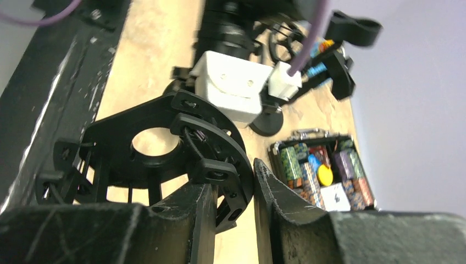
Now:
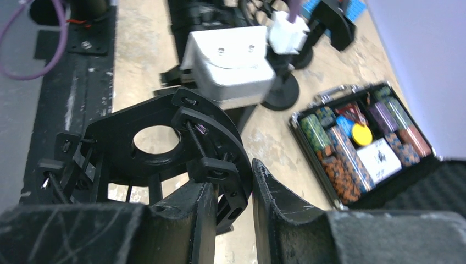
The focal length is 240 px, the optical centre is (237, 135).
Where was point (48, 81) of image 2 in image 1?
[42, 35]
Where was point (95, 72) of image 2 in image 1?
[96, 44]
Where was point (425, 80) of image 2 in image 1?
[378, 143]
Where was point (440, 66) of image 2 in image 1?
[391, 135]
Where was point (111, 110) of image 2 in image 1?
[104, 88]
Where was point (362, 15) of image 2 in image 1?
hidden
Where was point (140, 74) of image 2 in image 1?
[142, 61]
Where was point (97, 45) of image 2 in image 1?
[107, 18]
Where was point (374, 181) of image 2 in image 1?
hidden
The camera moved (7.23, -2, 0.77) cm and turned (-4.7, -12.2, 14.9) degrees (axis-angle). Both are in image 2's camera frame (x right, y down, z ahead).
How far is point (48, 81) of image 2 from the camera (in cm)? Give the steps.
Same point in image 1: (42, 35)
Lens distortion: small
Corrected for the turn = (42, 35) rotated by (4.7, 12.2, -14.9) degrees = (93, 69)
Shift in x = 93 - 48 = 45 px
Pixels from centre = 93 - 237 = -144 px
Depth = (focal length * move right - pixels from centre * move ahead) / shift = (240 * 7.23 - (-144) * 0.77) / 45 = (1735.2 - (-110.88)) / 45 = 1846.08 / 45 = 41.0 cm
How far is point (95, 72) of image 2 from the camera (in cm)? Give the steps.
Same point in image 1: (96, 44)
Lens distortion: small
Corrected for the turn = (96, 44) rotated by (4.7, 12.2, -14.9) degrees = (136, 62)
Shift in x = 136 - 95 = 41 px
Pixels from centre = 136 - 237 = -101 px
Depth = (focal length * move right - pixels from centre * move ahead) / shift = (240 * 7.23 - (-101) * 0.77) / 41 = (1735.2 - (-77.77)) / 41 = 1812.97 / 41 = 44.2 cm
